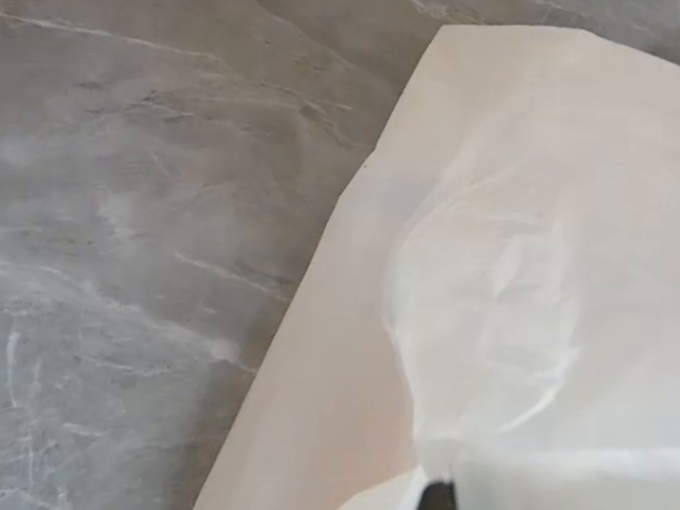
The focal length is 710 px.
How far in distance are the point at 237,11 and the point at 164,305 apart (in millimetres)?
139

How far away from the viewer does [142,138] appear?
337mm

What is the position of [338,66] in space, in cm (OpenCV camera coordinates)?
(0.0, -9.3, 36.5)

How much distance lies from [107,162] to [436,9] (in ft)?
0.613

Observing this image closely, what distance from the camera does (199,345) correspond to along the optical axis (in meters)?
0.327

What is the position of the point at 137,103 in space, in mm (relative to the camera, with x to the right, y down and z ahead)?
(-91, -67, 339)

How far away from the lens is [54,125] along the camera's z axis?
33.0 centimetres

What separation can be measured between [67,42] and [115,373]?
0.460ft

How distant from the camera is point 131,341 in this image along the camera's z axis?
32.3 centimetres

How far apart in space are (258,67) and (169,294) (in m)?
0.110

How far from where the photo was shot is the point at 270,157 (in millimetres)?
348

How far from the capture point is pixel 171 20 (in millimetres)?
349

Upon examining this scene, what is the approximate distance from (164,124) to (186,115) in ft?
0.035

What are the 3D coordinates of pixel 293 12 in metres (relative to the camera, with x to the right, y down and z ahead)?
(-0.024, -0.120, 0.364)

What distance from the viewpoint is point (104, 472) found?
0.313 meters

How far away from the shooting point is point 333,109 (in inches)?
14.17

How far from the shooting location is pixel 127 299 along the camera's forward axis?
32.4 cm
